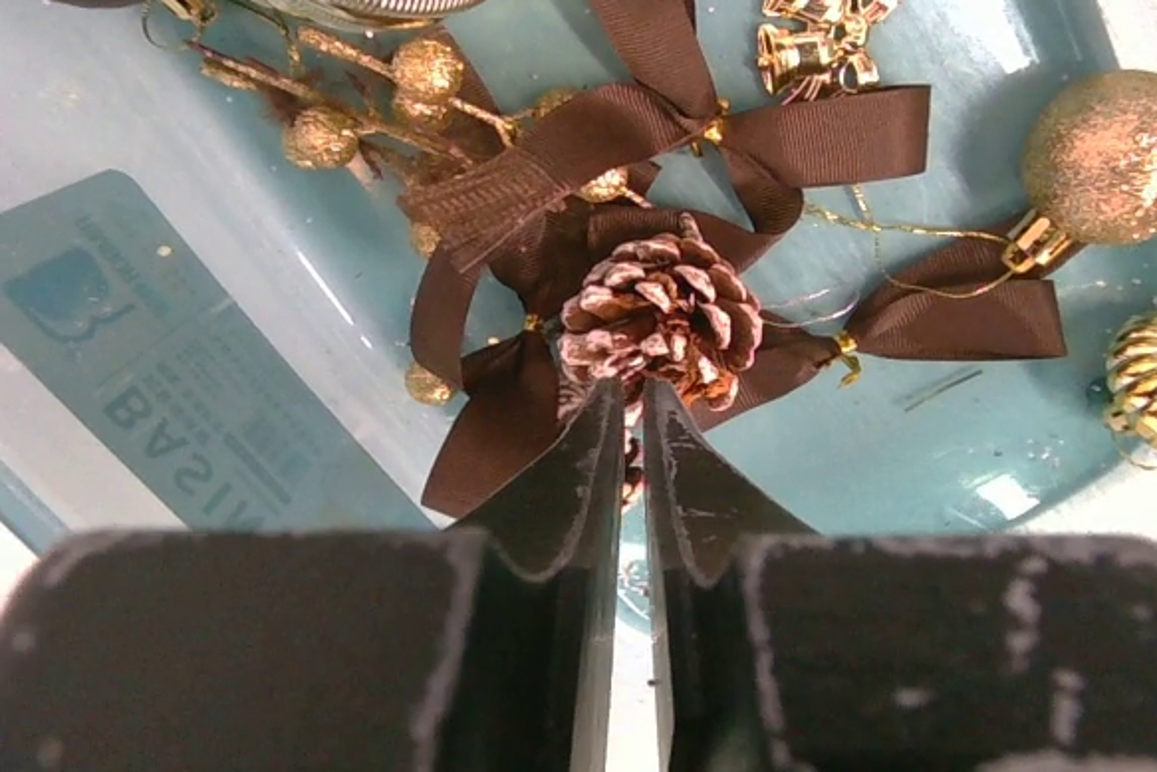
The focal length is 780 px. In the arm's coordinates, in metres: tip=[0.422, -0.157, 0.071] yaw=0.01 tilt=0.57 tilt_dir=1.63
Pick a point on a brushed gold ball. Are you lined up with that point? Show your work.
Brushed gold ball: pixel (425, 62)
Going straight down, the gripper lands at: (635, 360)
Error right in the image ~ -0.040 m
Error up in the image ~ 0.060 m
Image right, in the arm's axes = (cos(yaw), sin(yaw)) = (cos(0.01), sin(0.01)) = (1.000, 0.010)
Image up, in the arm's axes = (-sin(yaw), cos(yaw)) = (-0.010, 1.000)
Move = error right * image right + error up * image up = -0.040 * (1.000, 0.010) + 0.060 * (-0.010, 1.000) = (-0.041, 0.060) m
Target = tip + move = (0.422, -0.157) + (-0.041, 0.060) = (0.381, -0.097) m
Length of the move = sqrt((-0.041)**2 + 0.060**2) = 0.073 m
Lined up (within 0.02 m)? 0.073 >= 0.02, so no
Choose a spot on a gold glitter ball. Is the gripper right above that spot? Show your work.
Gold glitter ball: pixel (1122, 147)
Going straight down, the gripper lands at: (635, 360)
Error right in the image ~ 0.100 m
Error up in the image ~ 0.043 m
Image right, in the arm's axes = (cos(yaw), sin(yaw)) = (cos(0.01), sin(0.01)) = (1.000, 0.010)
Image up, in the arm's axes = (-sin(yaw), cos(yaw)) = (-0.010, 1.000)
Move = error right * image right + error up * image up = 0.100 * (1.000, 0.010) + 0.043 * (-0.010, 1.000) = (0.100, 0.044) m
Target = tip + move = (0.422, -0.157) + (0.100, 0.044) = (0.522, -0.113) m
Length of the move = sqrt(0.100**2 + 0.044**2) = 0.109 m
Lined up (within 0.02 m)? 0.109 >= 0.02, so no
